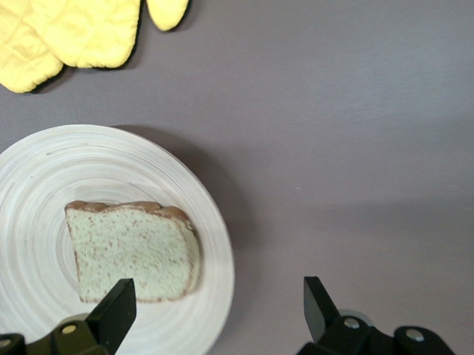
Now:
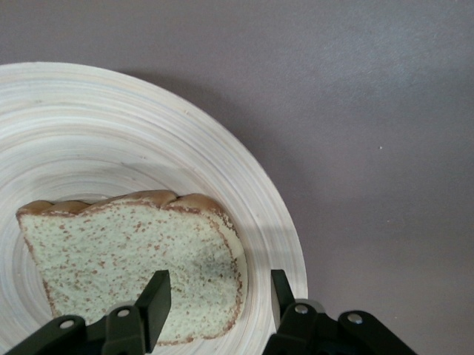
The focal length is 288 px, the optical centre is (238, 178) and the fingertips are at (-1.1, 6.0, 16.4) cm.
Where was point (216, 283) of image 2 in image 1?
[178, 263]
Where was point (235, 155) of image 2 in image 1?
[194, 187]
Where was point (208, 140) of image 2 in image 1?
[179, 175]
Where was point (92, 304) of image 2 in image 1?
[102, 269]
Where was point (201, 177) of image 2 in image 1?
[175, 197]
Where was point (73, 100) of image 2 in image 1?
[105, 145]
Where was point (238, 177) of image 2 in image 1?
[196, 199]
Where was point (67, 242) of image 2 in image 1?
[91, 228]
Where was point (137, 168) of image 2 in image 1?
[138, 186]
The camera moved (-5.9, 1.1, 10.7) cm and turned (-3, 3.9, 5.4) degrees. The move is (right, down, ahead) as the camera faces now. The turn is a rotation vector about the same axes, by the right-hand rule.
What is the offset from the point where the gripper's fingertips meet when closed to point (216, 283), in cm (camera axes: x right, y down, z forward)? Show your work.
Match in image 1: (178, 263)
Lens distortion: small
With the camera's turn undone = (178, 263) rotated by (3, -3.9, -5.4) degrees = (166, 254)
Shift in x = 166 - 216 = -50 px
Pixels from centre = 166 - 238 = -72 px
Depth = (focal length · move right - pixels from centre · move ahead) / shift = (288 · (-5.9) - (-72) · 10.7) / (-50) = (-1699.2 - (-770.4)) / (-50) = -928.8 / (-50) = 18.6 cm
Right of the camera = (x - centre x) · depth / focal length = (216 - 238) · 18.6 / 288 = -1.4 cm
Down from the camera = (y - centre y) · depth / focal length = (283 - 178) · 18.6 / 288 = 6.8 cm
Offset = (right, down, depth) - fingertips = (-1.4, 6.8, 18.6) - (-1.1, 6.0, 16.4) = (-0.3, 0.8, 2.2) cm
Between the fingers? no
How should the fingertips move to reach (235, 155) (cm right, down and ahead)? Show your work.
Match in image 1: (194, 187)
Lens distortion: small
With the camera's turn undone = (194, 187) rotated by (3, -3.9, -5.4) degrees = (174, 177)
Shift in x = 174 - 235 = -61 px
Pixels from centre = 174 - 238 = -64 px
Depth = (focal length · move right - pixels from centre · move ahead) / shift = (288 · (-5.9) - (-64) · 10.7) / (-61) = (-1699.2 - (-684.8)) / (-61) = -1014.4 / (-61) = 16.6 cm
Right of the camera = (x - centre x) · depth / focal length = (235 - 238) · 16.6 / 288 = -0.2 cm
Down from the camera = (y - centre y) · depth / focal length = (155 - 178) · 16.6 / 288 = -1.3 cm
Offset = (right, down, depth) - fingertips = (-0.2, -1.3, 16.6) - (-1.1, 6.0, 16.4) = (0.9, -7.3, 0.2) cm
Between the fingers? no
